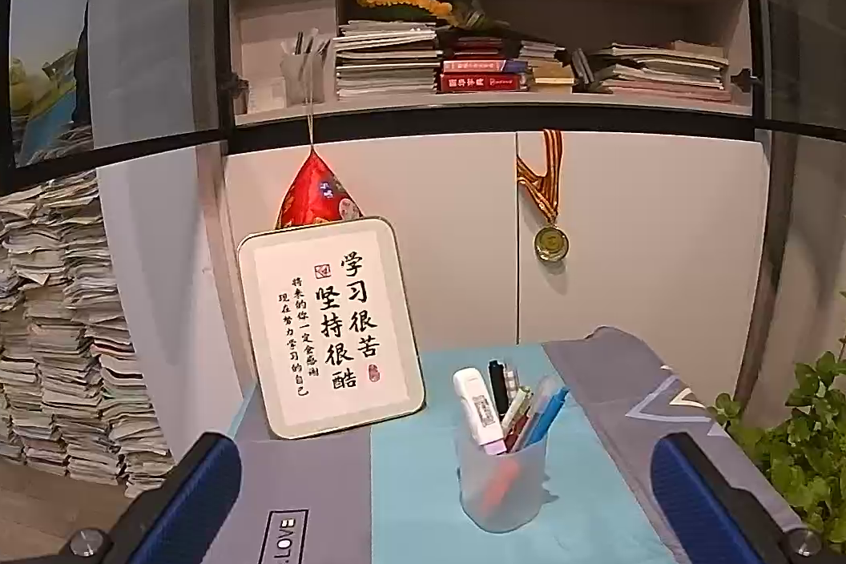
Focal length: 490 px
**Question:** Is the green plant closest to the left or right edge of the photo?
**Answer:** right

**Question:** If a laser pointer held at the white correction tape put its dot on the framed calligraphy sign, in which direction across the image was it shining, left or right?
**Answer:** left

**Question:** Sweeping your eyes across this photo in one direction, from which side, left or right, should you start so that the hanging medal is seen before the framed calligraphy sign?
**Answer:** right

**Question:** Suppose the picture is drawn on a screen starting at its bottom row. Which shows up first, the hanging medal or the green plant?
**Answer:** the green plant

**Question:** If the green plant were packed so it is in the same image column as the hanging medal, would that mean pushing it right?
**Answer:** no

